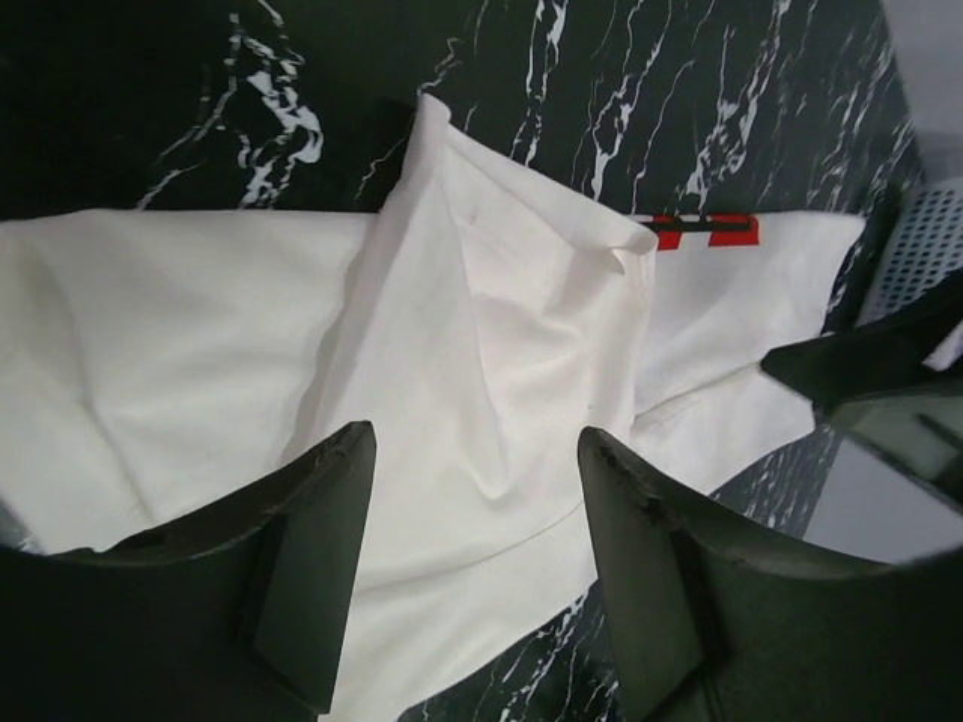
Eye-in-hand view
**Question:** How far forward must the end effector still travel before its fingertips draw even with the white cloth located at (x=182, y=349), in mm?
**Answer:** The white cloth located at (x=182, y=349): 36 mm.

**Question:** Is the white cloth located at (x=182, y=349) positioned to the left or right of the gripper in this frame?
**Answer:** My answer: left.

